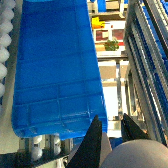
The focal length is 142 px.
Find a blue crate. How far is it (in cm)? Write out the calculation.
Pixel: (58, 70)
Edge pixels: (16, 70), (98, 70)
Apparent size = 98 − 16 = 82 px
True size ≈ 15.1 cm
Distance = focal length × true size / apparent size = 142 × 15.1 / 82 = 26.1 cm
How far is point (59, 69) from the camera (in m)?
0.256
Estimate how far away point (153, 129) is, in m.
0.862
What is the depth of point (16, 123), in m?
0.224
